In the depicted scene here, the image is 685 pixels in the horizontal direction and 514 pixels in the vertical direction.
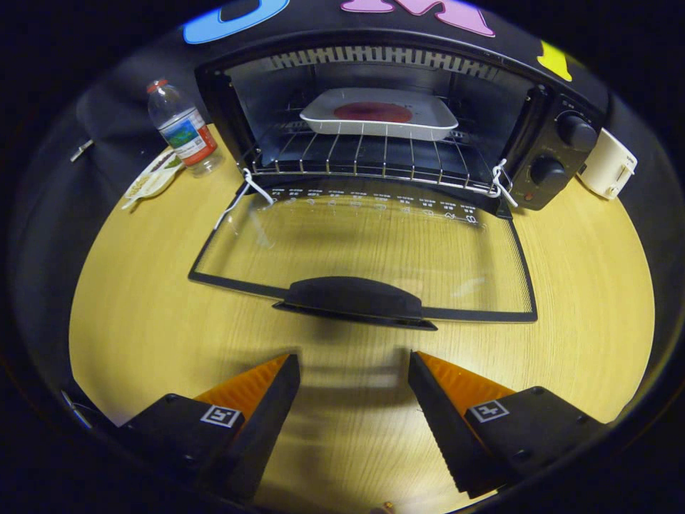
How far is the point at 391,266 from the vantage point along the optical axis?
0.189 m

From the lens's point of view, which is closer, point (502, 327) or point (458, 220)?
point (502, 327)

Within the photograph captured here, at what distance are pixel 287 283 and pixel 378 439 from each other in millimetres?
167

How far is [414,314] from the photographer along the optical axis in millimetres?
132

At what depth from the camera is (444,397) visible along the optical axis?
8.2cm

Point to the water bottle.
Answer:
(184, 133)

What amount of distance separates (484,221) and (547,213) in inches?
4.65

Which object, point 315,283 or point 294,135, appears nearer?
point 315,283

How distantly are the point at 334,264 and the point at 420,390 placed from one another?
0.129 m

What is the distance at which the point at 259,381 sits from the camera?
105 millimetres

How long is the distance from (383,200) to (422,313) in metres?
0.129

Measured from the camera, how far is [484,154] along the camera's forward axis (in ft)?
0.615

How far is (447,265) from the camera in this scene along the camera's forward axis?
18.5cm

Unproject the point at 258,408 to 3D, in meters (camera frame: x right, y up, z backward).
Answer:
(-0.039, -0.076, -0.078)

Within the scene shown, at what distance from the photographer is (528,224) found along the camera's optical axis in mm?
196

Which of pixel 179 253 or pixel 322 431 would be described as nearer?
pixel 322 431

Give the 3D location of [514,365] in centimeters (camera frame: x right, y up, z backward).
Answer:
(14.6, -10.5, -13.8)

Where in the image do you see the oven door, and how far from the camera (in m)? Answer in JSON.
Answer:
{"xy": [376, 203], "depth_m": 0.212}

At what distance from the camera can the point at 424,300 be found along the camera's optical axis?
175mm
